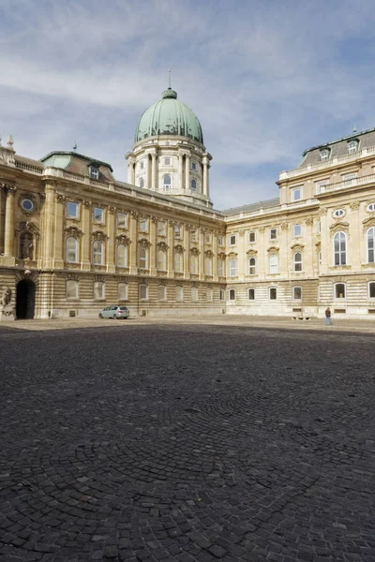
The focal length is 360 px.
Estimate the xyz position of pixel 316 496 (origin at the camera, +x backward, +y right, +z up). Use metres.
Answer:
(-3.35, 1.19, -2.00)

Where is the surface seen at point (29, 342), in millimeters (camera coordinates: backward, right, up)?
(-15445, -6719, -2612)

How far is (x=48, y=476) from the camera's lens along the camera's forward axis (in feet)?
12.1

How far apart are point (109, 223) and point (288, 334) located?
30318 millimetres

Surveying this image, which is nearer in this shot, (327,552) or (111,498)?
(327,552)

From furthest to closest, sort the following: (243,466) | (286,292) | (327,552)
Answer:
(286,292), (243,466), (327,552)

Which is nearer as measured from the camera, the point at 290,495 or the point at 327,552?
the point at 327,552

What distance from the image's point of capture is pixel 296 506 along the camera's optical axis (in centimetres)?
319

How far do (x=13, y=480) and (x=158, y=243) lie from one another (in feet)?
153

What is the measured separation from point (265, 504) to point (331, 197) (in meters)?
42.2

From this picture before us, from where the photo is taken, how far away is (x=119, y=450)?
433 centimetres

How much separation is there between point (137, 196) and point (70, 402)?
43141 millimetres

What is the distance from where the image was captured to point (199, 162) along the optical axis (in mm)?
70250

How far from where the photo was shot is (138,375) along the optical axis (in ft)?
28.5

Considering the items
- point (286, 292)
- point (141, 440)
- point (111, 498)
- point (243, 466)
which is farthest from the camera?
point (286, 292)

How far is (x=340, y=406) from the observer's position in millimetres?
6207

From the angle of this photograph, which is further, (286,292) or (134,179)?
(134,179)

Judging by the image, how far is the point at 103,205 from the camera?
43750 millimetres

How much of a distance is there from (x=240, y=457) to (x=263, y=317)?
1726 inches

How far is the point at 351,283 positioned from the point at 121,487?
3967cm

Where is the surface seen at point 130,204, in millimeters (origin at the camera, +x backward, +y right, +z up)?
(-46406, -7249, 9765)

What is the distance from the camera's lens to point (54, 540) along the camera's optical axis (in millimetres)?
2719

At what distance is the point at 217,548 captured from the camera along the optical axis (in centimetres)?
262
